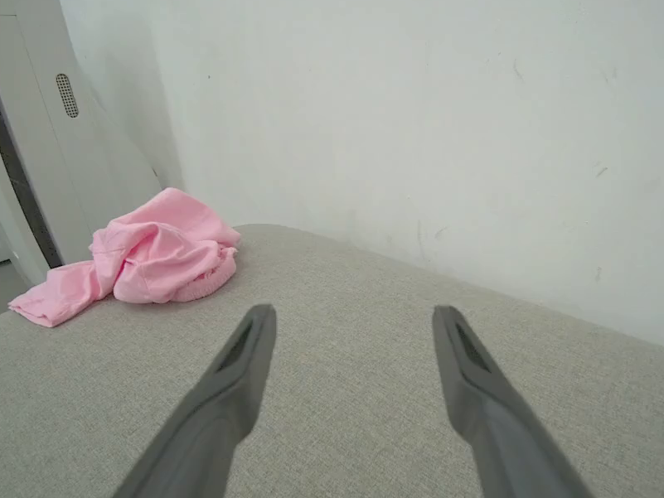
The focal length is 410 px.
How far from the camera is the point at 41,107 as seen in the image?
0.838 meters

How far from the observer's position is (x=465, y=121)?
54.6 cm

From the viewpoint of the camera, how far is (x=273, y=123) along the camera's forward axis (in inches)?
31.61

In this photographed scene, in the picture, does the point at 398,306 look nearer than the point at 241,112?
Yes

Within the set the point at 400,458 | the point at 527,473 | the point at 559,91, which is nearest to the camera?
the point at 527,473

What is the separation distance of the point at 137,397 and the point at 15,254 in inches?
37.83

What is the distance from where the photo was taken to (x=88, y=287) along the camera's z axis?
0.453m

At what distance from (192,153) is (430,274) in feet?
2.487

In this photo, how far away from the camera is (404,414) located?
27.2 cm

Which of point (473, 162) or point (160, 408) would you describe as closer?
point (160, 408)

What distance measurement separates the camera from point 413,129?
60.3 cm

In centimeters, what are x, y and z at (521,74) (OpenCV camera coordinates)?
(22.6, -20.9, 47.9)

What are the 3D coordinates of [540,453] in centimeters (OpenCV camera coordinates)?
(3.3, 3.3, 6.2)

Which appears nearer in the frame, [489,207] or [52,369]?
[52,369]

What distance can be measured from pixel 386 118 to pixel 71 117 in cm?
68.2

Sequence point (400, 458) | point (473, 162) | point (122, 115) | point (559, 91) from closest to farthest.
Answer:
point (400, 458) < point (559, 91) < point (473, 162) < point (122, 115)

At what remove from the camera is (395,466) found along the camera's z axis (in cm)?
23.8

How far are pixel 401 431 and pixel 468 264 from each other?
40.3 cm

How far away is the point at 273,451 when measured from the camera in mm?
255

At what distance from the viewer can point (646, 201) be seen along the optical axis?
0.435 metres

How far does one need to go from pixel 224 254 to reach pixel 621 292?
0.482 m

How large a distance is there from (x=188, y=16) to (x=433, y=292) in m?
0.778

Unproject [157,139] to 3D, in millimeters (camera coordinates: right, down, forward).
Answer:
(-463, -291, 1122)
